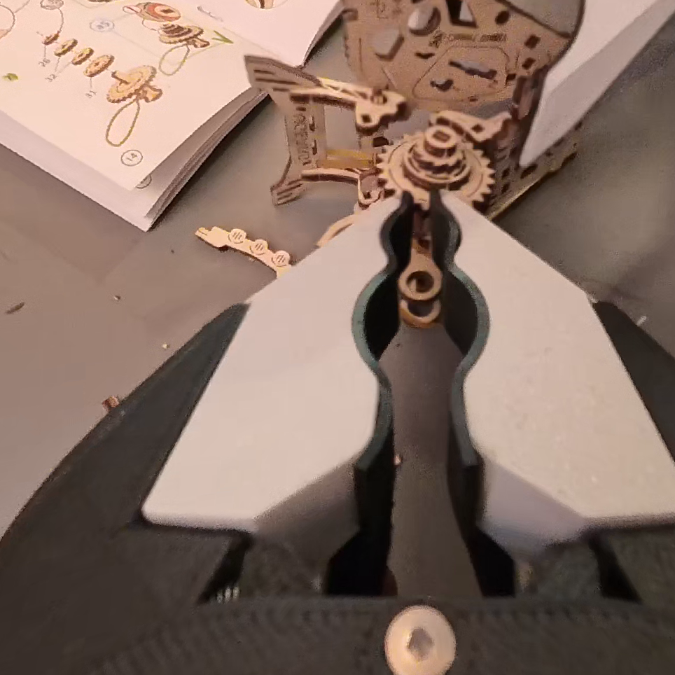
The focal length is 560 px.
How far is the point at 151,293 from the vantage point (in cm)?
19.2

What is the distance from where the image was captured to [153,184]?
0.192 m

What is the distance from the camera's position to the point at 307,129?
0.545 ft

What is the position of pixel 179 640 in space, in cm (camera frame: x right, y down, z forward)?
(-1.3, 2.6, 5.7)

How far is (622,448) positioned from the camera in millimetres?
69

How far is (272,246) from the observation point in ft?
0.634

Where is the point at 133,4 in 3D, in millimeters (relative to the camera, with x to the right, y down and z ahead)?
(-77, -129, 214)

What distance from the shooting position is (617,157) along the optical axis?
19.2 centimetres

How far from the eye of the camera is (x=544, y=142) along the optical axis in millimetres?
147

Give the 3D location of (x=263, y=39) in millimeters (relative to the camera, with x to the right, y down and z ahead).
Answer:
(-28, -119, 214)

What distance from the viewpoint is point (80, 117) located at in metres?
0.190

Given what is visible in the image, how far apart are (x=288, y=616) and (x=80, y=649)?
0.020m

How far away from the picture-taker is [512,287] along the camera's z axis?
9.5 cm

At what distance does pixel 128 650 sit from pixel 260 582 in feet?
0.040
